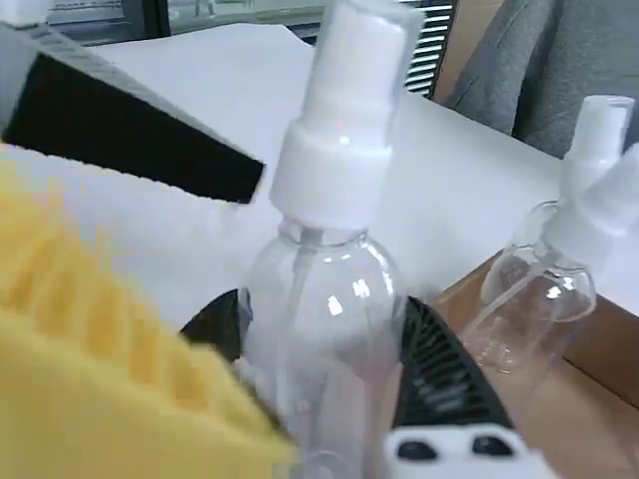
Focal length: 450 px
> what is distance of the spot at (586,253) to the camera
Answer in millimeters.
165
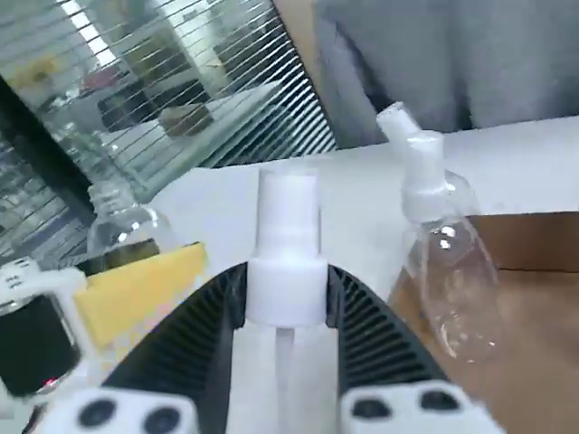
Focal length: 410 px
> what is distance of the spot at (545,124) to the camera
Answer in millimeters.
461
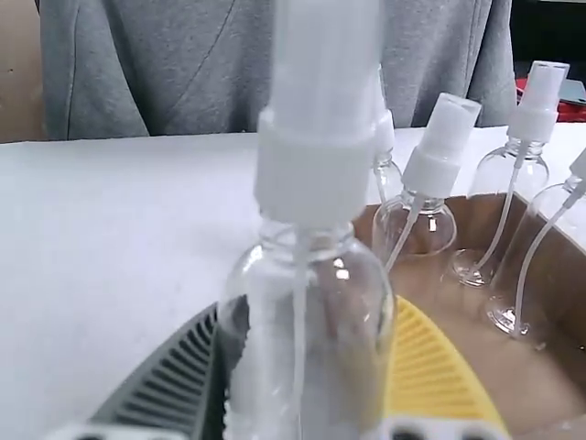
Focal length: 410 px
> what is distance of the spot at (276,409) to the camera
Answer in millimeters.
85
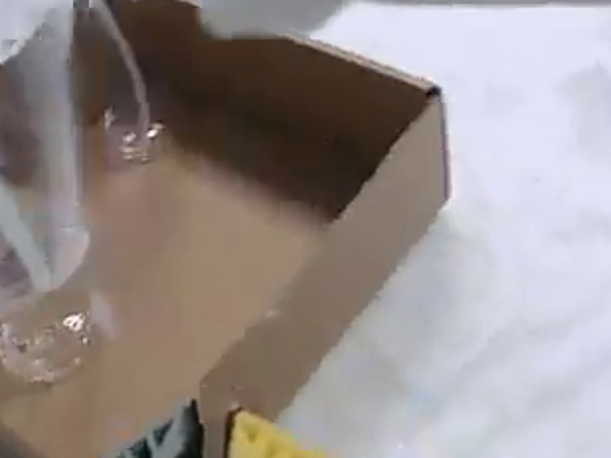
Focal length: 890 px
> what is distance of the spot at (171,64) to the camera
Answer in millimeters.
386
